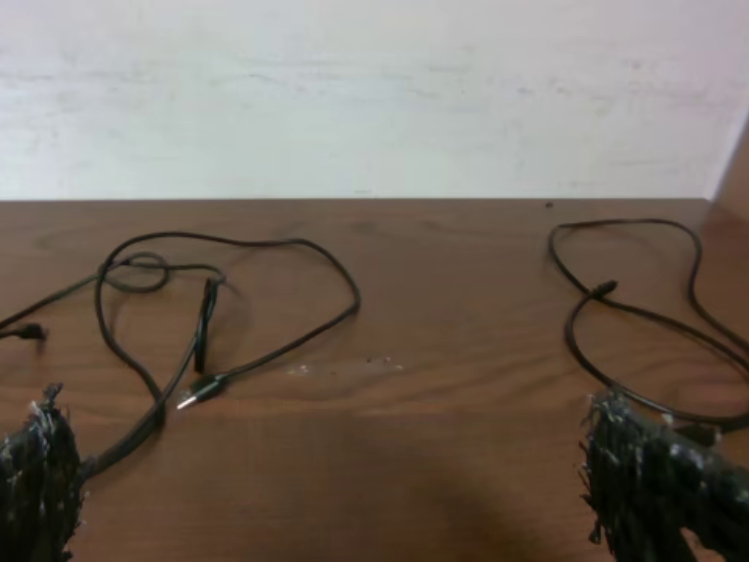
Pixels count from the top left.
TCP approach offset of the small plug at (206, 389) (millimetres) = 202
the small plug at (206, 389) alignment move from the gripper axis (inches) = left by 3.1, down by 5.3
